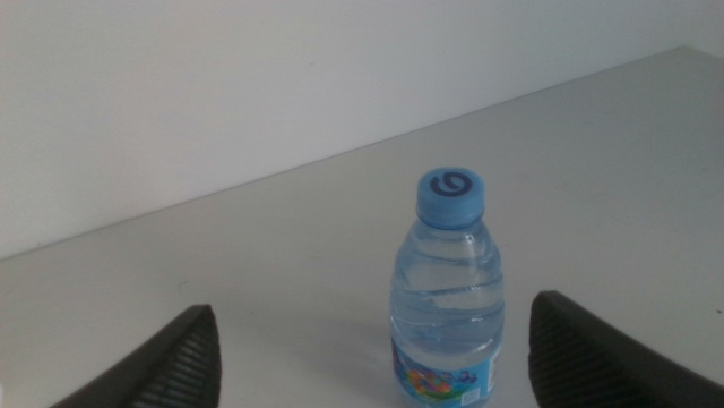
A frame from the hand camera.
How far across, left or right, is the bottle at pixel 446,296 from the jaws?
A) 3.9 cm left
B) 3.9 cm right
B
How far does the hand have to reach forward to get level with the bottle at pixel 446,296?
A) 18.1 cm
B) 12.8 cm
B
